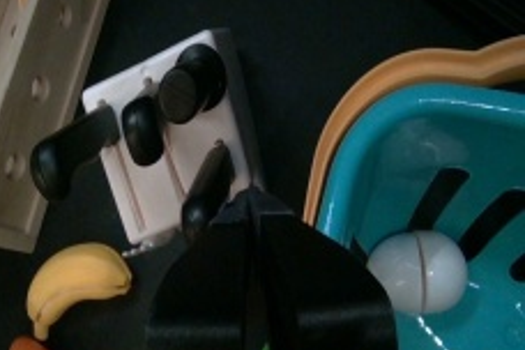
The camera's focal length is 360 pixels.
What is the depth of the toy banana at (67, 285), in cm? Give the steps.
Real span ≈ 8.6 cm
Opposite edges: (25, 310), (121, 255)
Span in the image = √((121 - 25)² + (310 - 255)²) = 111 px
Distance = focal length · real span / span in the image = 360 · 8.6 / 111 = 27.9 cm
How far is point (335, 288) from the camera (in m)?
0.08
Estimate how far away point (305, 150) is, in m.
0.28
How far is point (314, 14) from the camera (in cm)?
30.5
